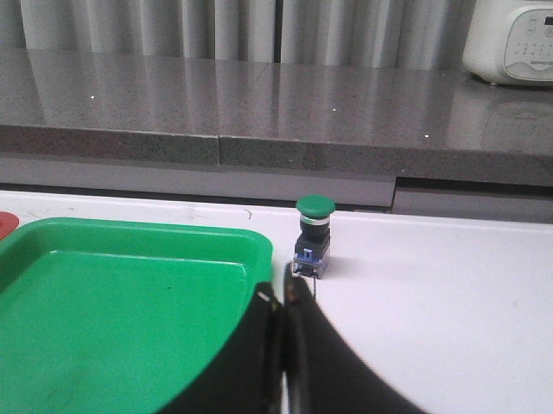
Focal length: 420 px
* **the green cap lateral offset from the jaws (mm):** 32 to the right
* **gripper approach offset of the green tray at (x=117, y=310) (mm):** 213
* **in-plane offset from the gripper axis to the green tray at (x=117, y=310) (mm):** 139 to the left, then 151 down
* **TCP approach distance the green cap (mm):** 278
